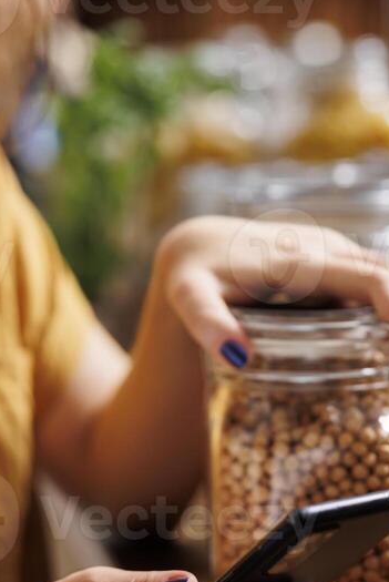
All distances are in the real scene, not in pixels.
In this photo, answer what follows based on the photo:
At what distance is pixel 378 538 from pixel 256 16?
5468 millimetres

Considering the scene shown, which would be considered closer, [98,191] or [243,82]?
[98,191]

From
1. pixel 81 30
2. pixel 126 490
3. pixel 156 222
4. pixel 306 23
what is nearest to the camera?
pixel 126 490

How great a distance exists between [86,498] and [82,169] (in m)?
0.46

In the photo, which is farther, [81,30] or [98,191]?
[81,30]

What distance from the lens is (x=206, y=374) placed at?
0.70m

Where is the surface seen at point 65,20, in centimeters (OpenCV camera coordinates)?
(-16, -35, 154)

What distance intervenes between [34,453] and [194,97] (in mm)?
601

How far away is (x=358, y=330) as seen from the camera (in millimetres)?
637

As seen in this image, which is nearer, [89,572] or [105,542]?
[89,572]

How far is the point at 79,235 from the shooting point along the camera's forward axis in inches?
50.0

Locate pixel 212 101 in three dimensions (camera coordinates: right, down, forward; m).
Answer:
(0.02, -0.22, 1.42)

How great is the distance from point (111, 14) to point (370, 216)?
527 centimetres

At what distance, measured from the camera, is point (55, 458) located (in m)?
0.96

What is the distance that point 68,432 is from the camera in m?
0.96

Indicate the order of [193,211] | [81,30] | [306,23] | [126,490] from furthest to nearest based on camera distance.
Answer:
[306,23] > [81,30] > [193,211] > [126,490]

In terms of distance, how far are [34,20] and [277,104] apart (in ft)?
1.30

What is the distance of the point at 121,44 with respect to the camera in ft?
4.64

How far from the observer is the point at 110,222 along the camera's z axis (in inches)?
50.1

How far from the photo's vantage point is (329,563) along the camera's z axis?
0.54 meters

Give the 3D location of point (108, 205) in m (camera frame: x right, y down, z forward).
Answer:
(-0.09, -0.09, 1.28)

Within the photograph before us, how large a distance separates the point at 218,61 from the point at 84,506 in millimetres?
786

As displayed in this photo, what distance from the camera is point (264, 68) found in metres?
1.74
